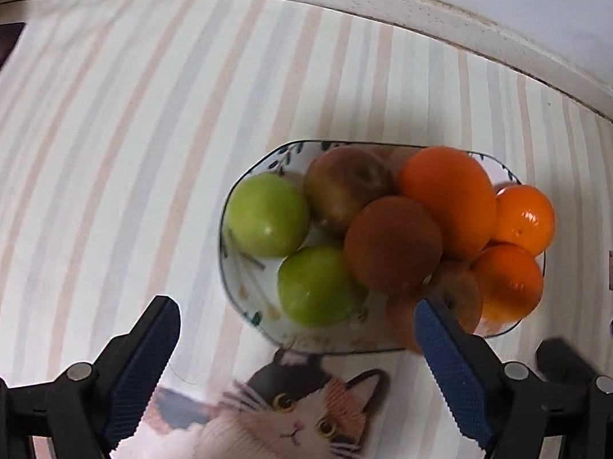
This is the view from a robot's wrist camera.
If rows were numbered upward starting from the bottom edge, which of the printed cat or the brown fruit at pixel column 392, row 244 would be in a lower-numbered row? The printed cat.
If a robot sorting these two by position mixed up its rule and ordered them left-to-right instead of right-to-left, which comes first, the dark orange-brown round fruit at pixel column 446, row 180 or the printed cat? The printed cat.
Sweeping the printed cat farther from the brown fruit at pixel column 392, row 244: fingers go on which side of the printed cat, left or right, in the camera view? Right.
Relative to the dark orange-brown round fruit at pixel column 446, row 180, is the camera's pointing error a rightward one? No.
